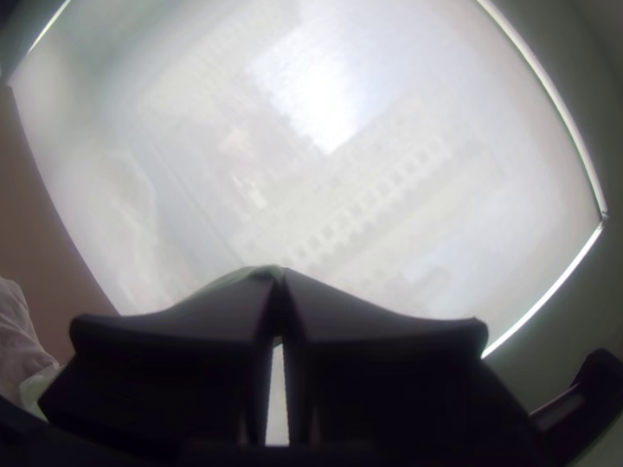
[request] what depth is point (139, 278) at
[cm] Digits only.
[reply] 77
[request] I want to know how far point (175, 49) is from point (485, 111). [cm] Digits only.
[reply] 86
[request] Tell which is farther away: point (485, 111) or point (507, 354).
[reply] point (507, 354)
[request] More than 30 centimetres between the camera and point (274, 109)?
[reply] yep
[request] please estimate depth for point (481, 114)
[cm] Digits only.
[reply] 63
